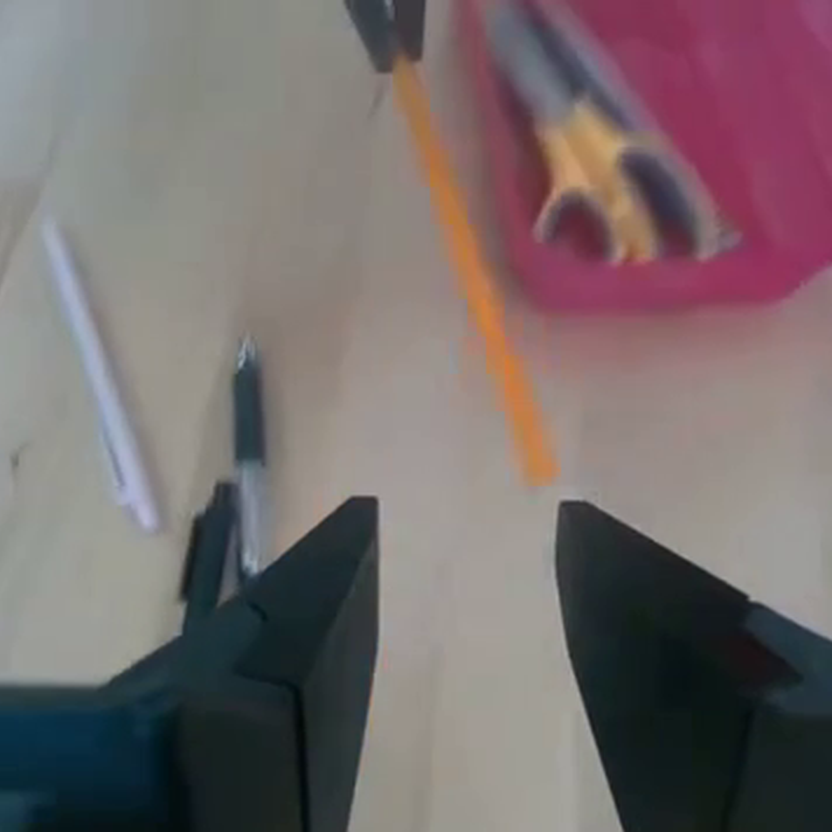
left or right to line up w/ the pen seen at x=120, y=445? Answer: left
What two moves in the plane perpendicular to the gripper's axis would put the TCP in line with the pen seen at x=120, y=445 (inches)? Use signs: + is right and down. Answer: (-4.1, 1.8)
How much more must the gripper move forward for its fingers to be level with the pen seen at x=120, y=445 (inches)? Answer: 5.9
